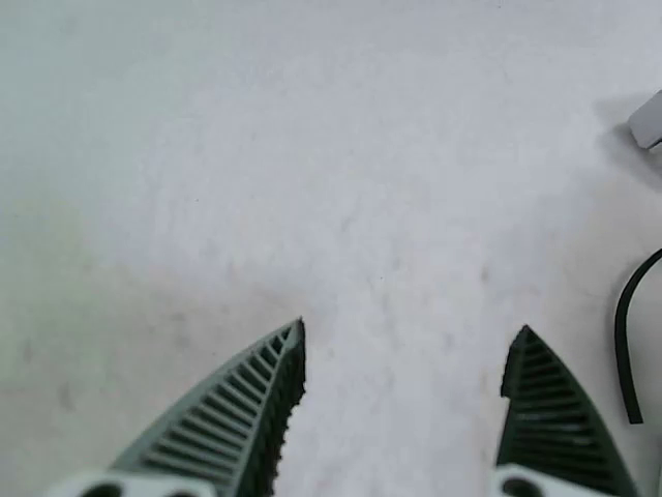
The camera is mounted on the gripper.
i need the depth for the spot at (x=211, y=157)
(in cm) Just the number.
23.6

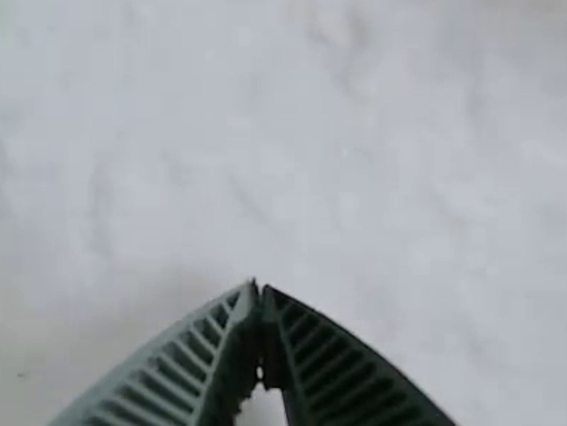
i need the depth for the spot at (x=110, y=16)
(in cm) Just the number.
15.3

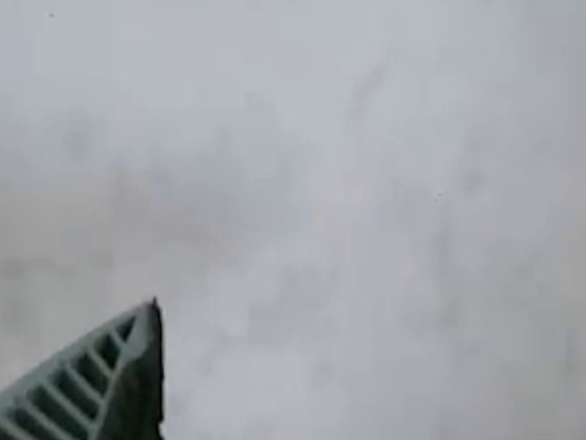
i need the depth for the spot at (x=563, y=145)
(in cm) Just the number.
20.2

